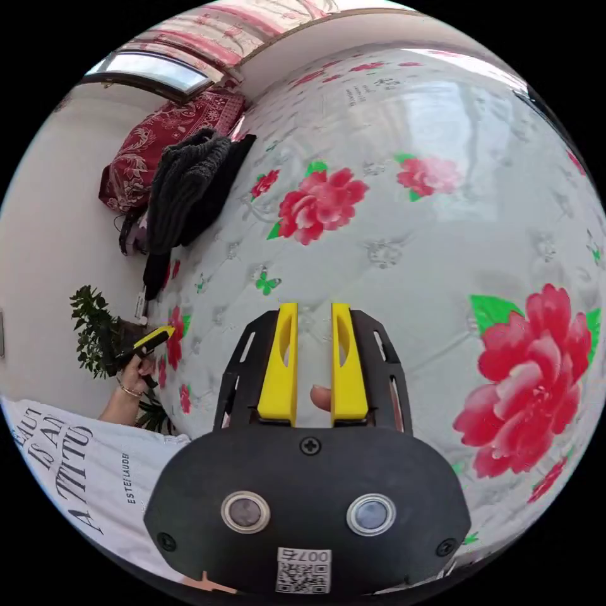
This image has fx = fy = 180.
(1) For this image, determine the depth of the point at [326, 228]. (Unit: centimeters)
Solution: ~21.1 centimeters
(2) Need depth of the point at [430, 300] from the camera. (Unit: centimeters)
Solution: ~13.4 centimeters
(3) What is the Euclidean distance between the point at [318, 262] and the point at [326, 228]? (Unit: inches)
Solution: ~1.9 inches
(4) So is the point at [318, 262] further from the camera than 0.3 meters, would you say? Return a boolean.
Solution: False
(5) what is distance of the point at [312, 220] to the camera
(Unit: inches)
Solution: ~8.8 inches
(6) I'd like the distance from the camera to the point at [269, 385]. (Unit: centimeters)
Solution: ~6.9 centimeters
